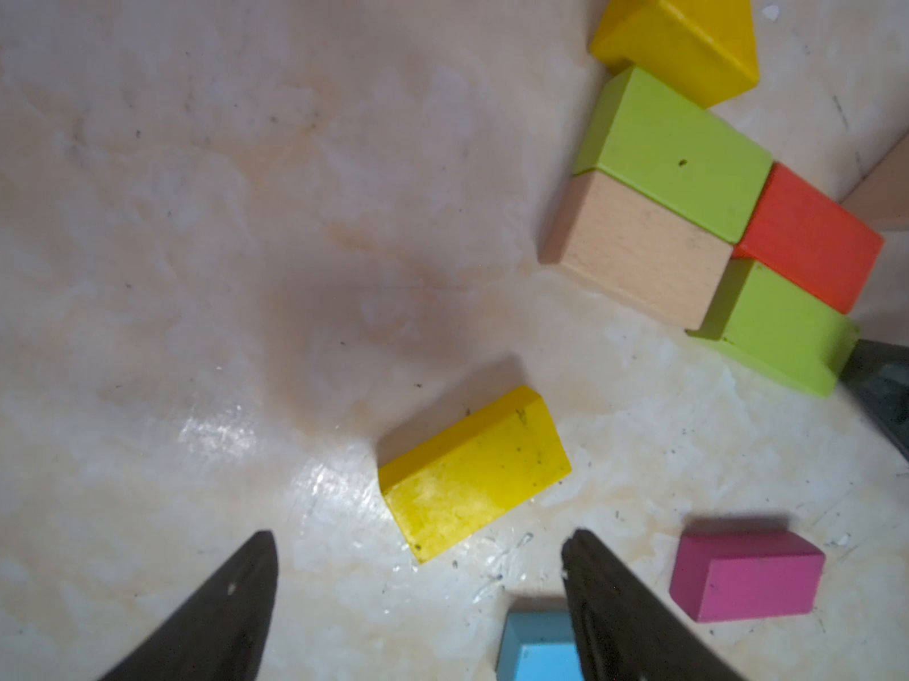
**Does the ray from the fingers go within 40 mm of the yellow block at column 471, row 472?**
Yep

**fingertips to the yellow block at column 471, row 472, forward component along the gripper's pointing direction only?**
31 mm

